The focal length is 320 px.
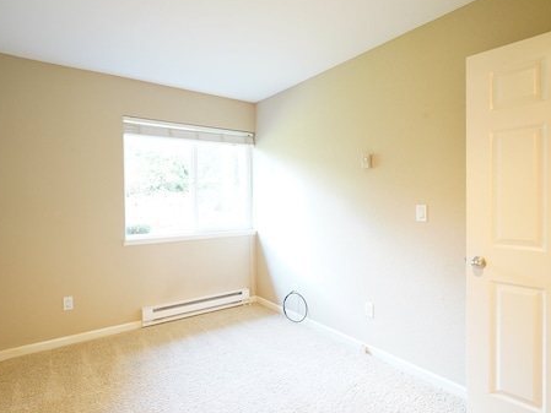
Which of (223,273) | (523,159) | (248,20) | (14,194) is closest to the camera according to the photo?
(523,159)

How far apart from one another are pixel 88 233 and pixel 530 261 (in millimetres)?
3182

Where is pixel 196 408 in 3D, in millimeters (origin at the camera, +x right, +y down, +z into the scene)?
(-487, 1235, 1916)

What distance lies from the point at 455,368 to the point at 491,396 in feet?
1.11

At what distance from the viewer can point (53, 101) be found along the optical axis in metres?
2.58

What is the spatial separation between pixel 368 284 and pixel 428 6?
199 cm

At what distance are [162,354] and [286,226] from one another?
67.1 inches

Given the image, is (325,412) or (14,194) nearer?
(325,412)

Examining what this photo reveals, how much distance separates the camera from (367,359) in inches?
100

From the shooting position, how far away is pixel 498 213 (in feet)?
5.67

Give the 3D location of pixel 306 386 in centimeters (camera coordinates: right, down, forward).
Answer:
(20, 122, 218)

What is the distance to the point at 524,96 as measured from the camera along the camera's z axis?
163 centimetres

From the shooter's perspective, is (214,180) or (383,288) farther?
(214,180)

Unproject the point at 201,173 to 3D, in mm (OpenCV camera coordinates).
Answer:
(-862, -384, 3586)

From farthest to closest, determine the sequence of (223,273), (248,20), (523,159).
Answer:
(223,273)
(248,20)
(523,159)

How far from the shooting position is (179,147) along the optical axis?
3417 millimetres

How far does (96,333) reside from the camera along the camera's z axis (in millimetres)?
2826

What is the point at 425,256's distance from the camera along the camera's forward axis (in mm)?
2259

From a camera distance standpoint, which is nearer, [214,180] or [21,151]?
[21,151]

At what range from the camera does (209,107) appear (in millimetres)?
3488

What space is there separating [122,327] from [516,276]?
3.09m

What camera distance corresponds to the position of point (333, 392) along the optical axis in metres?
2.12

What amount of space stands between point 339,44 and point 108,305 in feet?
9.96
